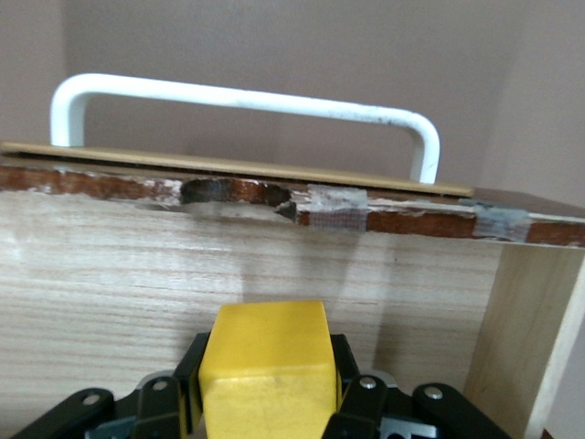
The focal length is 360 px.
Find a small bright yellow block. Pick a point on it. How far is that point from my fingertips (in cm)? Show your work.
Where the fingertips would meet: pixel (271, 349), depth ≈ 16.4 cm
Small bright yellow block: pixel (265, 370), depth ≈ 12.6 cm
Forward = object depth - fingertip depth = 12.6 - 16.4 = -3.8 cm
Right of the fingertips ≈ 0.0 cm
Down from the fingertips ≈ -0.6 cm
Distance = √(forward² + right² + down²) = √((-3.8)² + 0.0² + (-0.6)²) = 3.8 cm
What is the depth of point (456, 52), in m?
0.284
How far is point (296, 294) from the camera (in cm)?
20.3
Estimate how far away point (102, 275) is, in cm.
19.1
